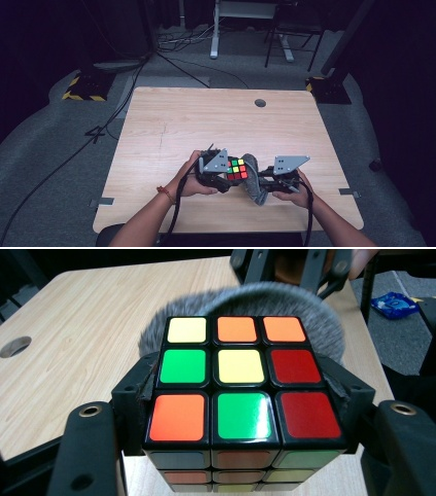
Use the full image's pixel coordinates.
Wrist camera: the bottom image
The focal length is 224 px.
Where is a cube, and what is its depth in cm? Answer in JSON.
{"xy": [242, 377], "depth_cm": 7.8}
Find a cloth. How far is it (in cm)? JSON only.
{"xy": [309, 305], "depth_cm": 12.0}
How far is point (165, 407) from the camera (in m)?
0.07
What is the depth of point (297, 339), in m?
0.09
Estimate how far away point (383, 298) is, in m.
1.39
